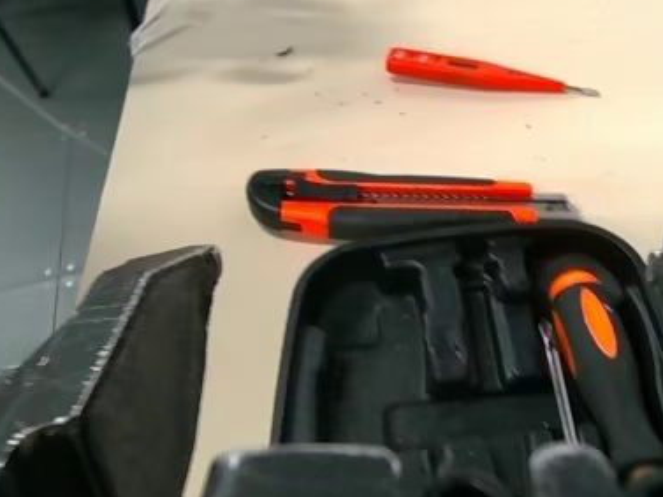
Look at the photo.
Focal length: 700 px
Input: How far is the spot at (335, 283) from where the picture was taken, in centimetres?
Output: The camera is 28.7 centimetres from the spot at (335, 283).
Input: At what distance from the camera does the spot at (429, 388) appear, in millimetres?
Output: About 261 millimetres.
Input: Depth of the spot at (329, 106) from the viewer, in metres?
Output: That's 0.403 metres.
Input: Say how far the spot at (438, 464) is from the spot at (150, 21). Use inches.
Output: Somewhere around 14.6 inches.
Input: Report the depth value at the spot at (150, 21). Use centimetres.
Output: 48.1 centimetres or so.
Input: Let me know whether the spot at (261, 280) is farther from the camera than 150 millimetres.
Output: yes
